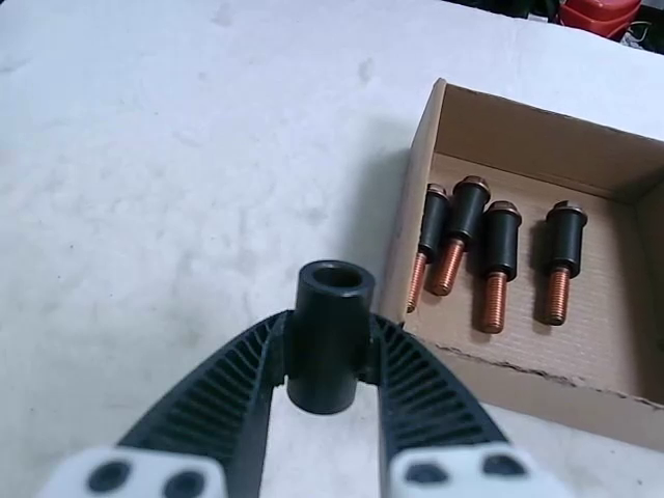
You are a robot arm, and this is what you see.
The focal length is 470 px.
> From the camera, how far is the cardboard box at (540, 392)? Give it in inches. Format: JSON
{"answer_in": 7}
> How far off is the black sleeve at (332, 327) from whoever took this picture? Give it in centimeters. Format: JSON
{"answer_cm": 12}
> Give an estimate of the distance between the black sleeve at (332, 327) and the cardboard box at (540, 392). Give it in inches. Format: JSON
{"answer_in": 4}
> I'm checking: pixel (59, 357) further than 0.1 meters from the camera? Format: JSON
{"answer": true}
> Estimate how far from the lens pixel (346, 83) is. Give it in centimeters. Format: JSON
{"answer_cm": 31}
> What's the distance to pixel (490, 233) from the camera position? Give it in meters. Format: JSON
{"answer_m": 0.24}
